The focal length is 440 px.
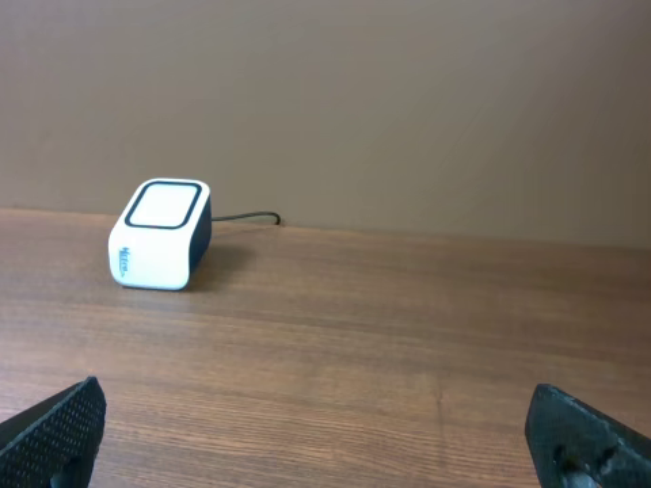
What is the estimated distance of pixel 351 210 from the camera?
0.624 metres

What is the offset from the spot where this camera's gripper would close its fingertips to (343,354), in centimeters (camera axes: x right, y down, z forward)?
(1.8, 6.3, 29.5)

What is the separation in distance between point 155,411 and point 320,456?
12.8cm

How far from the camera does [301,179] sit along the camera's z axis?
61.1 cm

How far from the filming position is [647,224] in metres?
0.595

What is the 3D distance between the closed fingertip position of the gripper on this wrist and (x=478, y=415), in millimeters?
283

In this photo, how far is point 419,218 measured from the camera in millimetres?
622

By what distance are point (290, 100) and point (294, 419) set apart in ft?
1.302

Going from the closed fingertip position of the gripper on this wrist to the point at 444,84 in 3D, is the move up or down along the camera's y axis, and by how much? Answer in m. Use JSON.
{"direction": "up", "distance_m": 0.230}

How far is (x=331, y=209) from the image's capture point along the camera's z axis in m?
0.627

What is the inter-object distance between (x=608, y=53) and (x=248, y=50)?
1.388 ft

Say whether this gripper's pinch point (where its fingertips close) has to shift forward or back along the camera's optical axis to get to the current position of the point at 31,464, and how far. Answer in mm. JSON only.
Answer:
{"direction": "back", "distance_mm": 24}

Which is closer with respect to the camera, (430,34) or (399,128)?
(430,34)

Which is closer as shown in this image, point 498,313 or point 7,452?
point 7,452

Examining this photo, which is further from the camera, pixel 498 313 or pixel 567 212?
pixel 567 212

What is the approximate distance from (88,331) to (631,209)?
0.666 metres

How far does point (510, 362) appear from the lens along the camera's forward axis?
39.0 centimetres

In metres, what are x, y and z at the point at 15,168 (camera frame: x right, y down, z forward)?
(-0.463, -0.112, 0.641)

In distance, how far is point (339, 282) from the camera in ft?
1.646

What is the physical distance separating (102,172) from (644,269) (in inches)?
29.21

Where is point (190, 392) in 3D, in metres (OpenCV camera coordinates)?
(-0.106, 0.117, 0.342)

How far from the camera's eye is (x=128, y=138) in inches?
23.84

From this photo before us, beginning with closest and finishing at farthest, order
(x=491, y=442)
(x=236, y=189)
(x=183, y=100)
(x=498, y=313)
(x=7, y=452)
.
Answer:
(x=7, y=452) → (x=491, y=442) → (x=498, y=313) → (x=183, y=100) → (x=236, y=189)

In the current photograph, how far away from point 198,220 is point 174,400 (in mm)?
208

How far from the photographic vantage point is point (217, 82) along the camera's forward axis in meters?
0.562

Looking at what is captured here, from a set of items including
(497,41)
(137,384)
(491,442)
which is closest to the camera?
(491,442)

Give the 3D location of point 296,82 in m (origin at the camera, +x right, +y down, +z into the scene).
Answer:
(-0.038, -0.205, 0.553)
